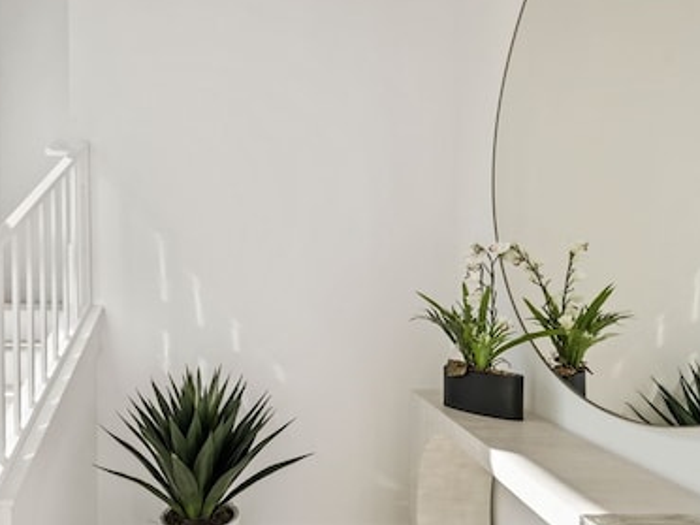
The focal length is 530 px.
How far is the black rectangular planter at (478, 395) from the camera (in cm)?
164.0
